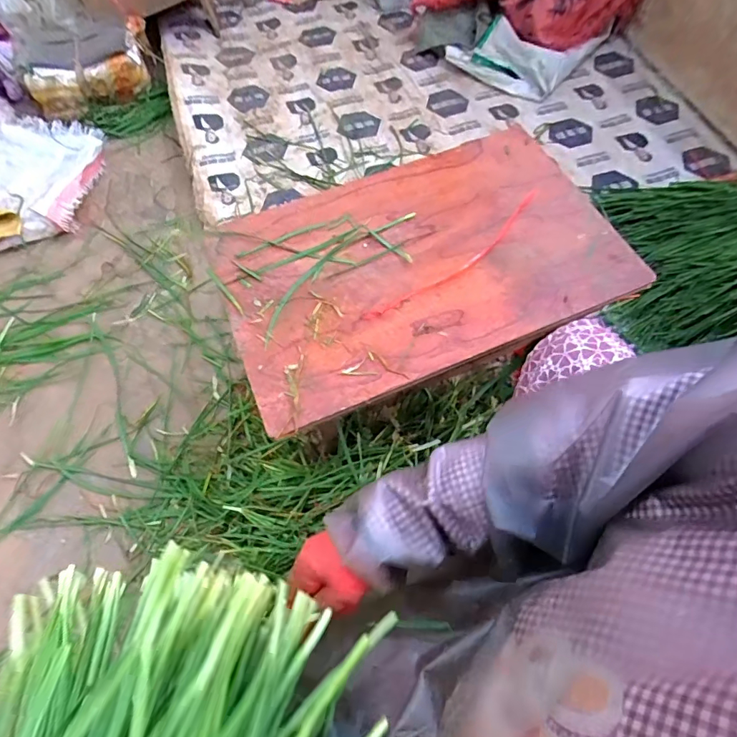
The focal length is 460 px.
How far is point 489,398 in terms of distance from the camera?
3.141 feet

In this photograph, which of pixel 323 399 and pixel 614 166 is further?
pixel 614 166

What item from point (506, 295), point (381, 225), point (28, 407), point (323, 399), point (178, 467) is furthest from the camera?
point (28, 407)

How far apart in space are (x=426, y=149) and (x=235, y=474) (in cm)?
113.1

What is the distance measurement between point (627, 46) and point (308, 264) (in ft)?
5.152

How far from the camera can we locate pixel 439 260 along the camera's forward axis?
0.710 metres

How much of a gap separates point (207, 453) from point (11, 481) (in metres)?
0.449

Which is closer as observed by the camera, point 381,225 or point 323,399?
point 323,399

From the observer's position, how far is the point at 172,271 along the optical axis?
51.47 inches

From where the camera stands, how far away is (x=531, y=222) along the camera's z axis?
745 mm

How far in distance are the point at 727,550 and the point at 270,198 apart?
4.453 feet

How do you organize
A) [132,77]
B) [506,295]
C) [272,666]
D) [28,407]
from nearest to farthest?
[272,666] → [506,295] → [28,407] → [132,77]

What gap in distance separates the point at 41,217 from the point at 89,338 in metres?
0.471

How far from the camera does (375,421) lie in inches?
34.72

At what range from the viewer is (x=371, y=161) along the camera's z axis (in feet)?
4.669

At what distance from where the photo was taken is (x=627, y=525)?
30.1 centimetres

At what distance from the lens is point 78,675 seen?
34.3 centimetres

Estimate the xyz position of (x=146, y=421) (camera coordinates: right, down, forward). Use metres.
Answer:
(-0.515, 0.124, 1.073)

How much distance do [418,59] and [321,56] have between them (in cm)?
39.9

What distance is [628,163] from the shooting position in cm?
133.5

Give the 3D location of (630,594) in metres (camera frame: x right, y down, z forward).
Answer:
(0.144, 0.124, 0.245)

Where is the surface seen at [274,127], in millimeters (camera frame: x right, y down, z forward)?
(-311, -798, 1565)

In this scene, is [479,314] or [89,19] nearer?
[479,314]
